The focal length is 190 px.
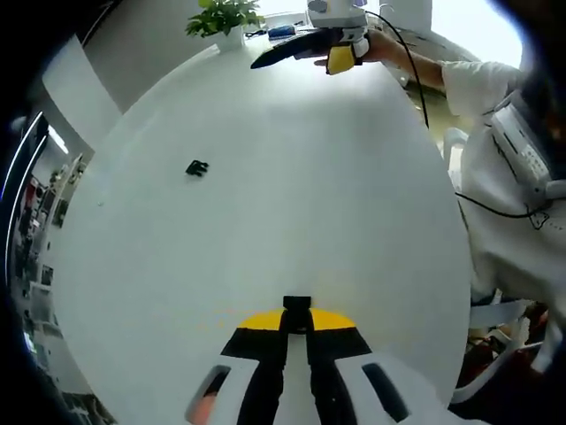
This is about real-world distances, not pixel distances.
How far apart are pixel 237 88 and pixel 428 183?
361 mm

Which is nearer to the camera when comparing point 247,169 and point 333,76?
point 247,169

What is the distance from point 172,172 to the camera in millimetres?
213

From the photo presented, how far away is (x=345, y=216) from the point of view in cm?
15.2

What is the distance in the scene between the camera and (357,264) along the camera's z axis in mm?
135

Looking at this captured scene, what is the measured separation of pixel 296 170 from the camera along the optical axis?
7.03 inches

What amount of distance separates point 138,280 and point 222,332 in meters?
0.126

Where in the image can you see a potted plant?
(221,17)

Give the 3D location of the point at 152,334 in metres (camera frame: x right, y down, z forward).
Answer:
(-0.145, 0.116, 0.129)

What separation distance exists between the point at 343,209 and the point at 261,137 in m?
0.132

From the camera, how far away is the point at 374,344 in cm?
10.7

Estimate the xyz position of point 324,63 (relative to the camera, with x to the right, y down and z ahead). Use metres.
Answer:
(0.053, -0.257, 0.218)

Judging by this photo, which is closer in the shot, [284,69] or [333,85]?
[333,85]

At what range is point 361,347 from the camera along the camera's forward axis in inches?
2.46

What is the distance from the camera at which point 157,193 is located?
0.664 ft

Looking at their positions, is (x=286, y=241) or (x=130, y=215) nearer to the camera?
(x=286, y=241)

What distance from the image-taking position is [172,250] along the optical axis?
0.537 ft

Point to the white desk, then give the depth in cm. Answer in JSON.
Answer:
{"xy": [292, 187], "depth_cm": 17.1}

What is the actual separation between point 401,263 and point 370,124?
0.168 m
